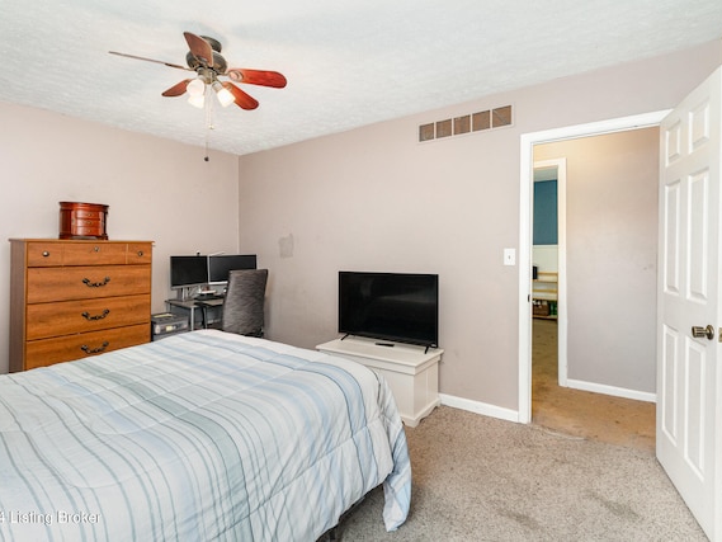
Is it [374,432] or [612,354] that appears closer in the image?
[374,432]

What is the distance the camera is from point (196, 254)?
14.0ft

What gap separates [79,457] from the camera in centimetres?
103

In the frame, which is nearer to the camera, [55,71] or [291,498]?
[291,498]

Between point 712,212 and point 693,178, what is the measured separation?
0.93 ft

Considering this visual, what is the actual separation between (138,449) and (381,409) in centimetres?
100

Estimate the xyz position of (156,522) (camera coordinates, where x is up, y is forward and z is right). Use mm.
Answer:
(-604, 943, -491)

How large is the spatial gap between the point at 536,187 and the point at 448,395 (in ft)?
16.3

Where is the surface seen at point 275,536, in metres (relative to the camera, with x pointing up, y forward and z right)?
(-0.82, 1.22, -0.26)

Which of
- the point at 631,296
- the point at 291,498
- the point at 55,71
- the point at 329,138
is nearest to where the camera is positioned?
the point at 291,498

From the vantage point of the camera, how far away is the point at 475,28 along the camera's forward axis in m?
2.03

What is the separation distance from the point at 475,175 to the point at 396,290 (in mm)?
1077

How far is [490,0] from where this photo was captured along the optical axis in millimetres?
1809

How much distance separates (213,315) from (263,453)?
3.18 meters

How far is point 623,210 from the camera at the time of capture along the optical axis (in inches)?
130

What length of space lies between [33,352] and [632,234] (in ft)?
15.2

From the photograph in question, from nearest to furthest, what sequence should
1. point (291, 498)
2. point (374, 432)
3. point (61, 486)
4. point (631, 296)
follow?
point (61, 486) → point (291, 498) → point (374, 432) → point (631, 296)

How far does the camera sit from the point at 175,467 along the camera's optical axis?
1.03 metres

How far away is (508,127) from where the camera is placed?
9.23 ft

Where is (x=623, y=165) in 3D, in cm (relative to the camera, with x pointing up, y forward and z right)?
(89, 330, 223)

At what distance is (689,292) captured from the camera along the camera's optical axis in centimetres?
188

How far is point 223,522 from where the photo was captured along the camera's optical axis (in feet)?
3.56

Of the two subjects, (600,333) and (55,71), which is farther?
(600,333)
